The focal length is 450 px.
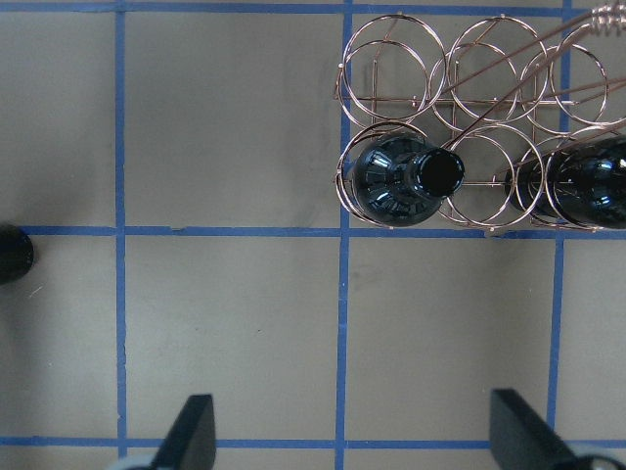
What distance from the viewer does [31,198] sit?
491 millimetres

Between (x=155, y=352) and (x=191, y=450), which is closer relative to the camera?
(x=191, y=450)

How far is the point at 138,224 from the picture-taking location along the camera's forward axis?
494mm

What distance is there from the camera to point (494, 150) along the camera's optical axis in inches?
19.37

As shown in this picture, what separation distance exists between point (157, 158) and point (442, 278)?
338 mm

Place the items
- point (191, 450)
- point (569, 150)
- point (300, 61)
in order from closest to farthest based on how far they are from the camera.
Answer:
point (191, 450), point (569, 150), point (300, 61)

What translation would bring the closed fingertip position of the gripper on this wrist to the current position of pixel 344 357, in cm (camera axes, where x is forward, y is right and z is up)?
(34.5, 1.8, -8.0)

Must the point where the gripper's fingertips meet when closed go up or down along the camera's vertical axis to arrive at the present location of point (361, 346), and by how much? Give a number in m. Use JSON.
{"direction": "down", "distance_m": 0.067}

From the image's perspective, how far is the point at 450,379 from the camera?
19.97 inches

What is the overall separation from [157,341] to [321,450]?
0.221m

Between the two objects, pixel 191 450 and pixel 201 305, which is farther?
pixel 201 305

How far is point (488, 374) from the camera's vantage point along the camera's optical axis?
1.665 feet

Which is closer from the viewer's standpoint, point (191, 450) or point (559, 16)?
point (191, 450)

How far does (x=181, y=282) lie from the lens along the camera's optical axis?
498 mm

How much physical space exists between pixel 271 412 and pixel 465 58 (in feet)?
1.457

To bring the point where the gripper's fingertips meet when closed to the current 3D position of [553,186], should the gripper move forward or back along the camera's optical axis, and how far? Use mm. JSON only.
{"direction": "forward", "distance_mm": 214}

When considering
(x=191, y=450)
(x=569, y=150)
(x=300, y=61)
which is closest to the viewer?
(x=191, y=450)

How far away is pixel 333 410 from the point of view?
20.02 inches

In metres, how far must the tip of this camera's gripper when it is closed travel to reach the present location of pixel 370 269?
0.343

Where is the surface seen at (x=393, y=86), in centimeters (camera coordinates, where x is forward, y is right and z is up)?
(48.7, 8.1, 15.7)

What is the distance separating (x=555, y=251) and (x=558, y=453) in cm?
44.1

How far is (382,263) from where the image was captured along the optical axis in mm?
499

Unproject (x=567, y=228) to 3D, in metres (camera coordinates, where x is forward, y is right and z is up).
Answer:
(0.453, 0.250, 0.003)

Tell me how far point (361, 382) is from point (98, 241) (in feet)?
1.082

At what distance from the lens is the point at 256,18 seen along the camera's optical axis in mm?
481

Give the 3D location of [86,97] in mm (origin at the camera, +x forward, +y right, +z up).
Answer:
(484, -250, 145)

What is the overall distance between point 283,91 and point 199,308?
254 mm
